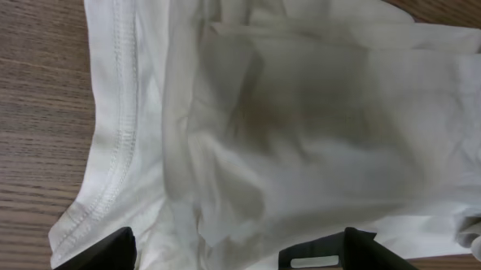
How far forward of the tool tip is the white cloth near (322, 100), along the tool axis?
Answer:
8.1 centimetres
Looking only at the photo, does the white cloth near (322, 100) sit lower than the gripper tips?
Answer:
no
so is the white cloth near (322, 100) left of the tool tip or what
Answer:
no
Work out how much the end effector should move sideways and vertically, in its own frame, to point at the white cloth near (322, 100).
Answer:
4.9 centimetres to the right / 2.8 centimetres up
